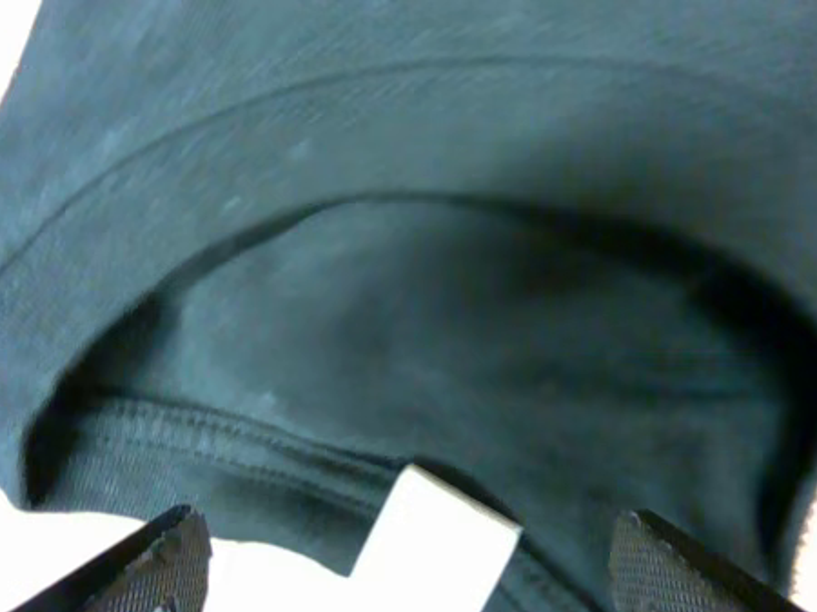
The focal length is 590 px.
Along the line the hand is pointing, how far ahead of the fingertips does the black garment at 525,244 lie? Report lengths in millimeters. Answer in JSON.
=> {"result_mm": 81}
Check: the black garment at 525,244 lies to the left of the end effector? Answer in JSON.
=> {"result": false}
